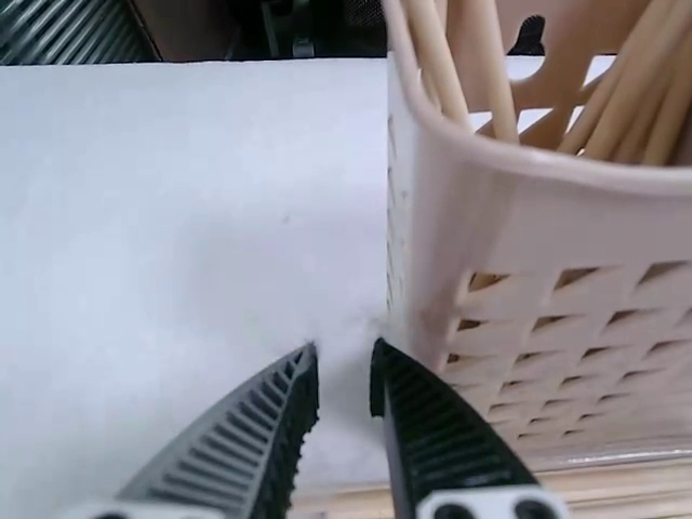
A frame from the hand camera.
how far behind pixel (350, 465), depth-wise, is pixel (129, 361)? 1.3 inches
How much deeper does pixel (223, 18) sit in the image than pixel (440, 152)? 50.0 inches
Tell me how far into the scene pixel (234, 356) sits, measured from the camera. 9.0 inches
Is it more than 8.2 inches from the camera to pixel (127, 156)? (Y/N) Y
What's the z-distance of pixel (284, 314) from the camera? 9.6 inches
